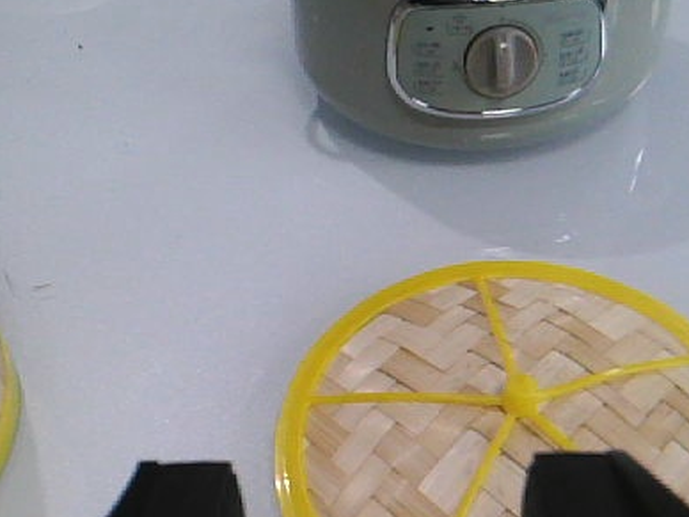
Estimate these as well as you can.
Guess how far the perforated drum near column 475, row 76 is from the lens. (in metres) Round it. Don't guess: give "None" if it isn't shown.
None
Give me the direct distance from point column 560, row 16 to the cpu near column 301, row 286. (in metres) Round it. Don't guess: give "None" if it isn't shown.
None
Where in the image do you see the grey-green electric pot, and how far from the camera (in metres)? Don't guess: give "None" if it isn't shown.
column 483, row 11, 0.46 m
In this image, is point column 110, row 22 over 2 m away from the camera? Write 1 for yes and 0 for no.
0
Depth of point column 25, row 132 from the viewer, in metres? Round it.
Somewhere near 0.61 m.
